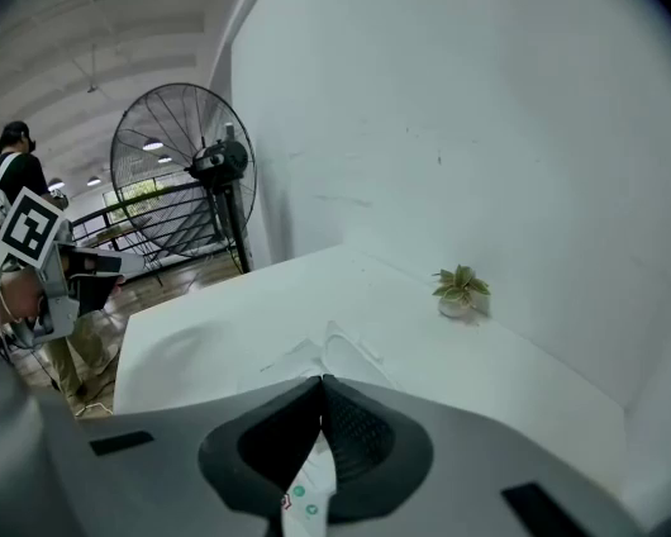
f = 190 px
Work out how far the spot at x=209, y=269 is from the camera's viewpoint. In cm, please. 208.3 cm
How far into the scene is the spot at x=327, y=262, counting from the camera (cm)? 47.8 cm
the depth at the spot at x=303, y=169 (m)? 0.641 m
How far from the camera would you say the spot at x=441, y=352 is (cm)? 24.3 cm
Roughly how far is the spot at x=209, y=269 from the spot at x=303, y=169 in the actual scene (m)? 2.061 m
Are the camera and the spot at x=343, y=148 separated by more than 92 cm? No
